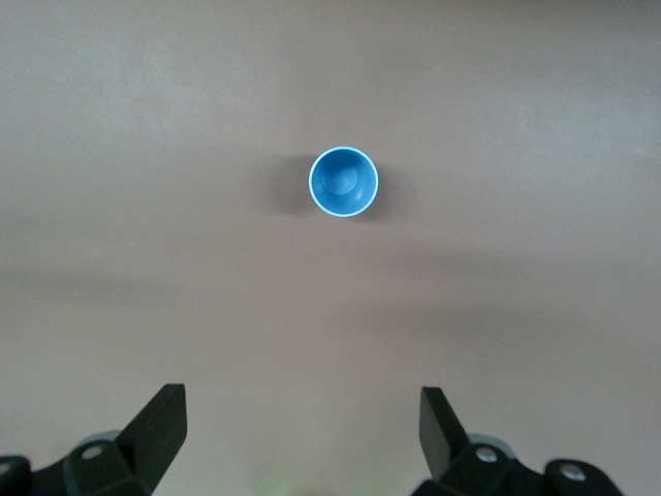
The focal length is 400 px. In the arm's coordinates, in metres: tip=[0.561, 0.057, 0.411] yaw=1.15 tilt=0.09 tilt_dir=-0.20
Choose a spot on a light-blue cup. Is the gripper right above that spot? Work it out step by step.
Light-blue cup: pixel (343, 173)
Spot straight below the gripper: (316, 232)
Gap right in the picture ≈ 0.038 m
Gap up in the picture ≈ 0.084 m
Picture right, in the arm's axes = (cos(yaw), sin(yaw)) = (cos(1.15), sin(1.15)) = (0.408, 0.913)
Picture up, in the arm's axes = (-sin(yaw), cos(yaw)) = (-0.913, 0.408)
Move = gap right * picture right + gap up * picture up = 0.038 * (0.408, 0.913) + 0.084 * (-0.913, 0.408) = (-0.061, 0.069) m
New position = tip + move = (0.561, 0.057) + (-0.061, 0.069) = (0.500, 0.126) m
Length of the move = sqrt((-0.061)^2 + 0.069^2) = 0.092 m
Lined up (within 0.02 m)? 0.092 >= 0.02, so no
